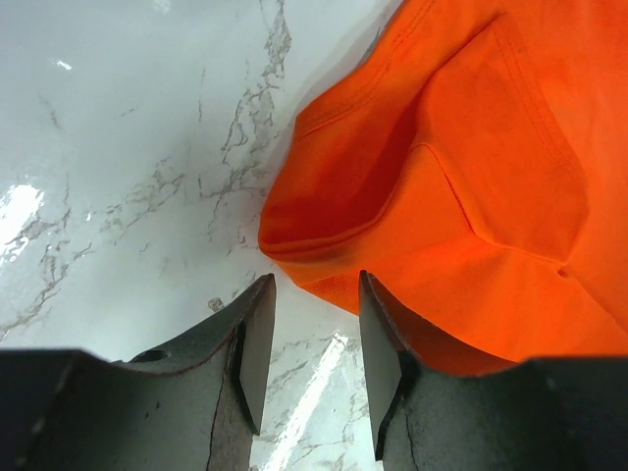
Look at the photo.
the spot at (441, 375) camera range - 5.3 cm
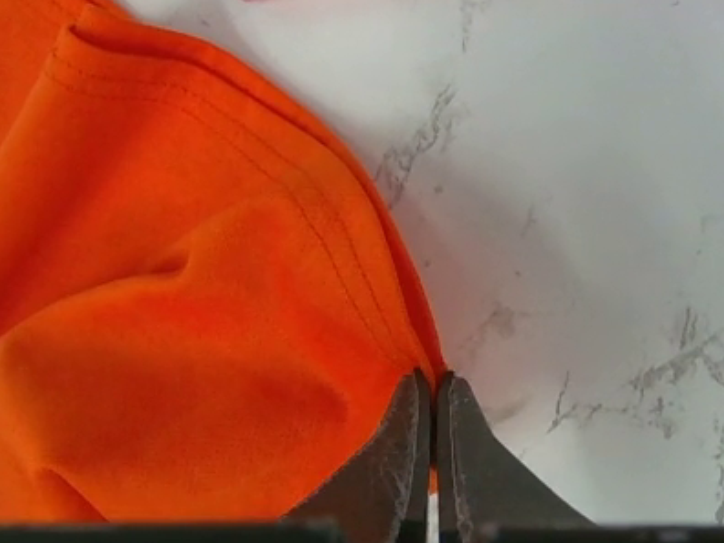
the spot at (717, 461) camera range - 16.5 cm
